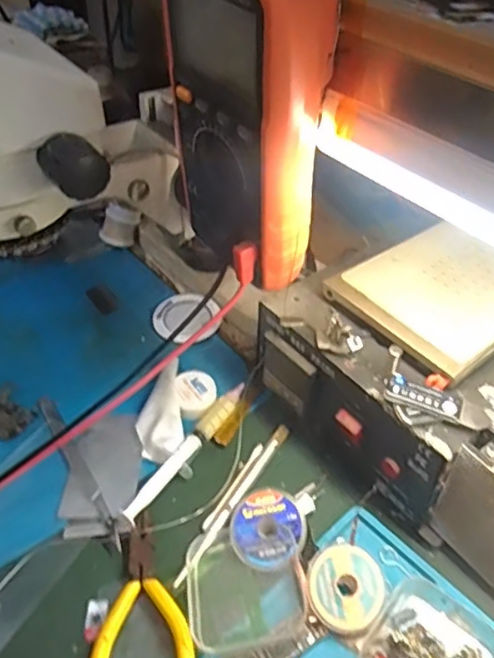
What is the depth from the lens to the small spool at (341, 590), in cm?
34.1
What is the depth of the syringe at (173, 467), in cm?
41.1
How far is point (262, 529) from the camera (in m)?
0.36
